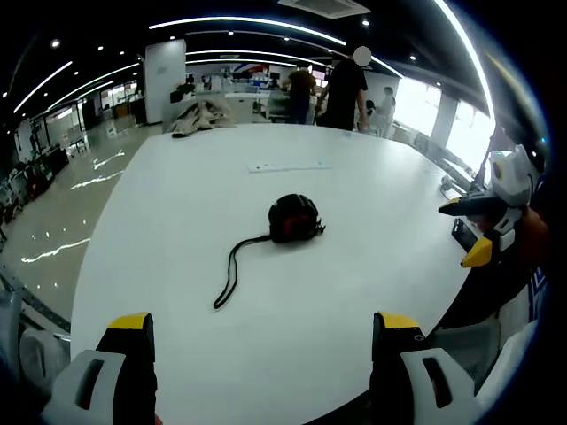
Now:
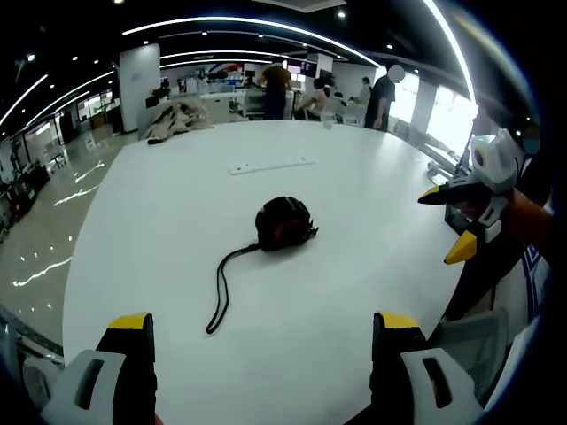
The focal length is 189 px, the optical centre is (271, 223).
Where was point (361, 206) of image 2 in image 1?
[369, 212]
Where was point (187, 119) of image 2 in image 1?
[211, 116]
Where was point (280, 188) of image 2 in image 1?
[294, 187]
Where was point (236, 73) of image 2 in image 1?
[261, 74]
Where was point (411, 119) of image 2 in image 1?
[431, 133]
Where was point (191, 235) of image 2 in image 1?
[209, 222]
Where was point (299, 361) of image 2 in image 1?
[294, 343]
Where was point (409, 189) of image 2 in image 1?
[421, 201]
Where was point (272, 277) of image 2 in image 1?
[278, 265]
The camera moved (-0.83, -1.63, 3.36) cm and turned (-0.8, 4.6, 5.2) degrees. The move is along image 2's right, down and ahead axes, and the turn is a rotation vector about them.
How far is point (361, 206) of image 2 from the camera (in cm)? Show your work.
Match in image 1: (369, 212)
Lens distortion: too large to triangulate
Depth ≈ 44.3 cm
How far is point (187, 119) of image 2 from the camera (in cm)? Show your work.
Match in image 1: (211, 116)
Lens distortion: too large to triangulate
Depth ≈ 81.6 cm
